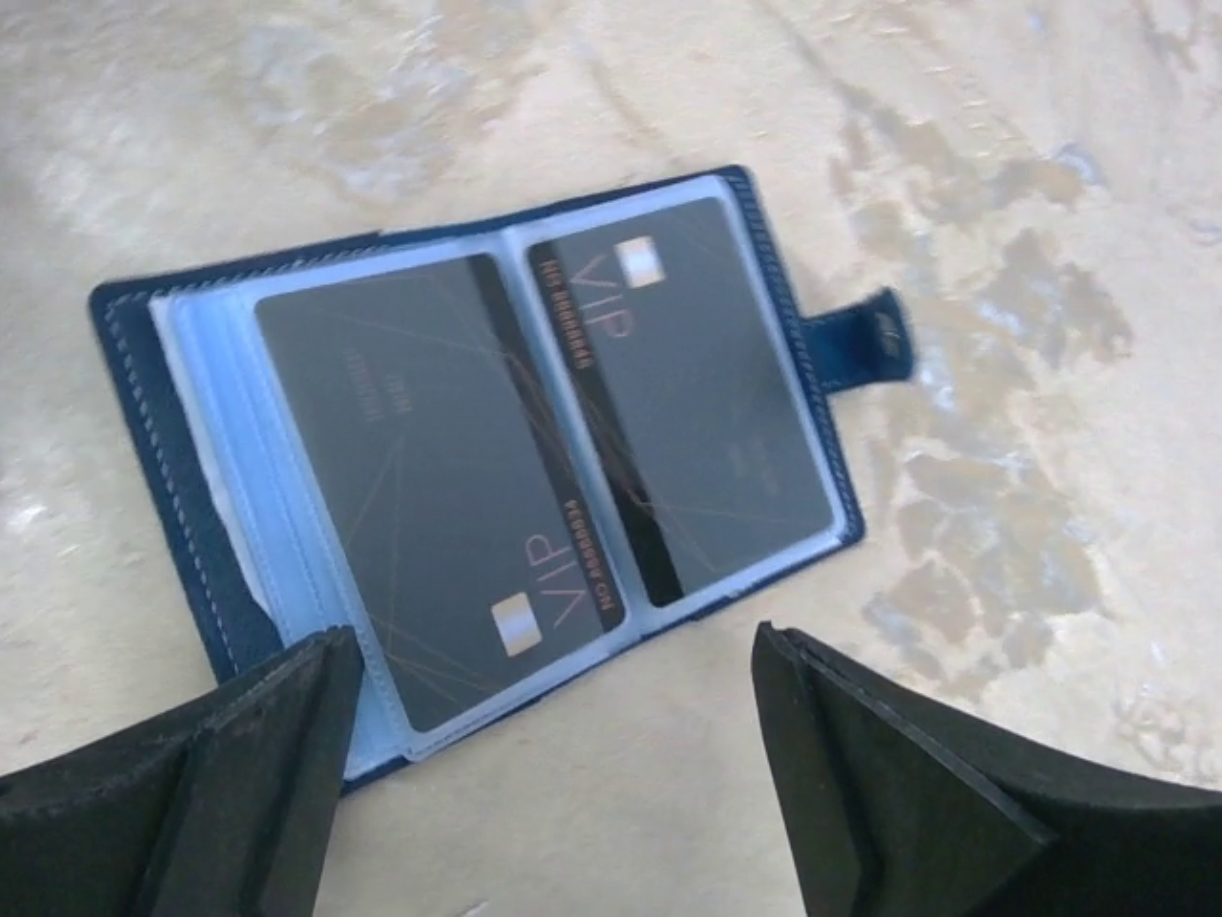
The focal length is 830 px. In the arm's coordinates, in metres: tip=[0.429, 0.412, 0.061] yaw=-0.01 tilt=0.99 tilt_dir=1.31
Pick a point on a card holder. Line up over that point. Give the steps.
Card holder: at (556, 363)
Going straight down, the gripper lands at: (519, 612)
Gap right in the image ≈ 0.008 m
Gap up in the image ≈ 0.053 m
Image right, in the arm's axes = (cos(yaw), sin(yaw)) = (cos(-0.01), sin(-0.01)) = (1.000, -0.010)
Image up, in the arm's axes = (-sin(yaw), cos(yaw)) = (0.010, 1.000)
Move = gap right · image right + gap up · image up = 0.008 · (1.000, -0.010) + 0.053 · (0.010, 1.000) = (0.009, 0.053) m
Target = tip + move = (0.429, 0.412) + (0.009, 0.053) = (0.438, 0.465) m
Distance to move = √(0.009² + 0.053²) = 0.054 m
Lined up already (within 0.02 m)? 0.054 ≥ 0.02, so no
